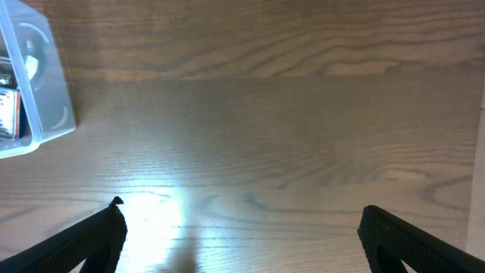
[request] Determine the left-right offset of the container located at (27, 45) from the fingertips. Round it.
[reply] left: 27 cm
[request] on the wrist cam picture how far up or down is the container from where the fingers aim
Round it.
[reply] up: 5 cm
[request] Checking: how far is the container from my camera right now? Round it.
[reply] 31 cm
